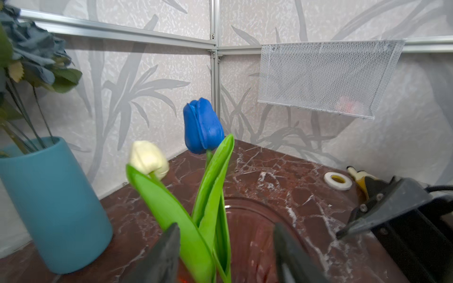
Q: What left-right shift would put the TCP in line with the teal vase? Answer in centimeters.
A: left by 25.1
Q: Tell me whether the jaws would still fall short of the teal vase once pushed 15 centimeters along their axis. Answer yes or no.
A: no
